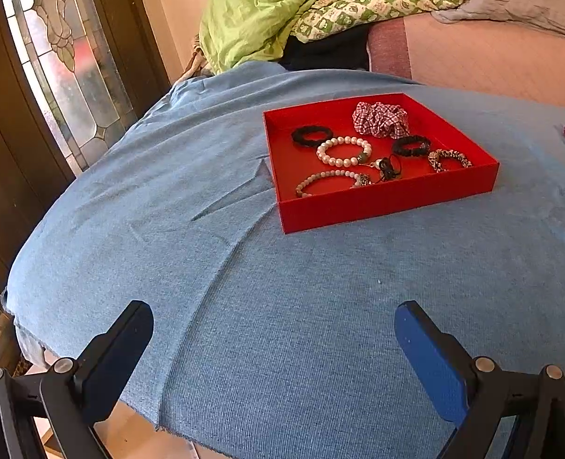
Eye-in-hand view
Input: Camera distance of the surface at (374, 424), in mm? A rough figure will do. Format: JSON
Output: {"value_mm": 133}
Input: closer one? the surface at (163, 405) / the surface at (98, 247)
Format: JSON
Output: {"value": "surface at (163, 405)"}
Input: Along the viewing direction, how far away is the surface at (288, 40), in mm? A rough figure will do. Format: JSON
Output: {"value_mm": 665}
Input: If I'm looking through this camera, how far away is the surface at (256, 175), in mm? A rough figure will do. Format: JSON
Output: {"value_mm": 340}
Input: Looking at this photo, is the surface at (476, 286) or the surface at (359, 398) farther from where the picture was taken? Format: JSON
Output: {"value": "surface at (476, 286)"}
